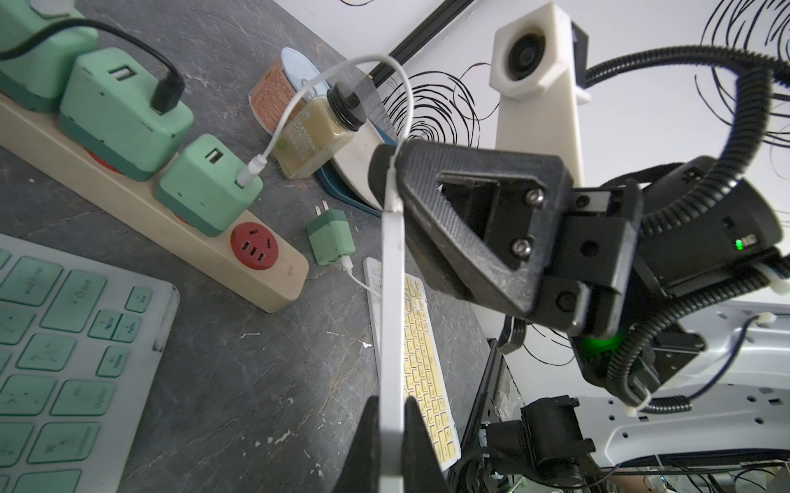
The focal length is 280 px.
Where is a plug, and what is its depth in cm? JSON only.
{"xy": [198, 190], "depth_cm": 15.6}
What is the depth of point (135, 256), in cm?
17.2
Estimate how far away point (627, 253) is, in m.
0.110
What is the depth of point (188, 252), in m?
0.186
